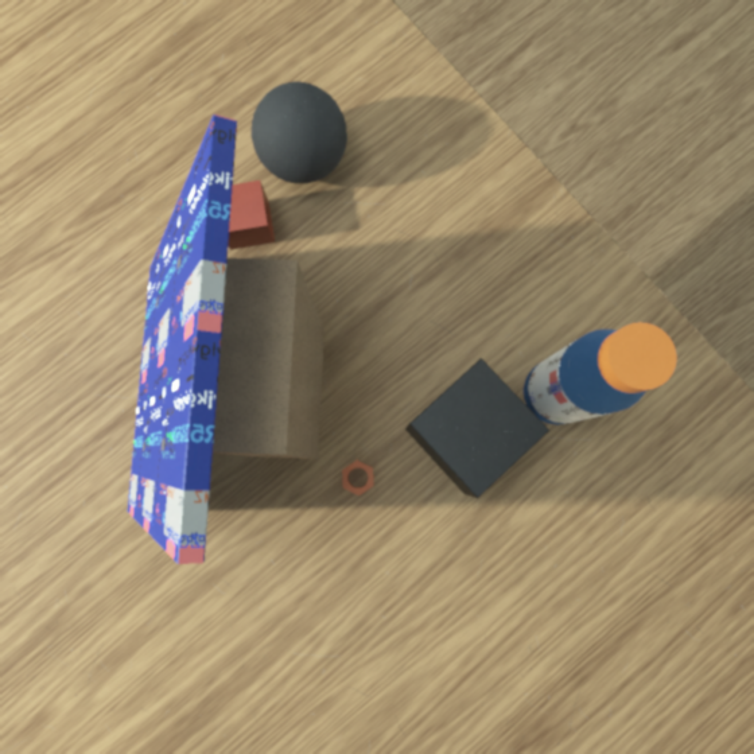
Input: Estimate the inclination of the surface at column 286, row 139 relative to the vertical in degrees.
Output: approx. 54°
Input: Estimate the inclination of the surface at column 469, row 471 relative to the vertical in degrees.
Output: approx. 90°
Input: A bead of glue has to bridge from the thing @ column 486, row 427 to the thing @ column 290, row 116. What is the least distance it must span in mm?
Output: approx. 155mm
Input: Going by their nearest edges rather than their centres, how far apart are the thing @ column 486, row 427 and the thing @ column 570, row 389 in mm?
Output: approx. 12mm
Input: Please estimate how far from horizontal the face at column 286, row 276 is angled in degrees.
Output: approx. 0°
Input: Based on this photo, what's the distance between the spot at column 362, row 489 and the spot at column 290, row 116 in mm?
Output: approx. 230mm
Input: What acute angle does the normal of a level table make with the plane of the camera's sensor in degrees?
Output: approx. 82°
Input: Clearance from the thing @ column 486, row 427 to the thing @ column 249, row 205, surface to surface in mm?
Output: approx. 152mm
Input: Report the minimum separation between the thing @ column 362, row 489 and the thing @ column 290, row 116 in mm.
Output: approx. 181mm
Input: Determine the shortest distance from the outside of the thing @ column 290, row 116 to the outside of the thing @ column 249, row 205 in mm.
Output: approx. 9mm
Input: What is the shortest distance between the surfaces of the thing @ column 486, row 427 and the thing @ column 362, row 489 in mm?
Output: approx. 32mm
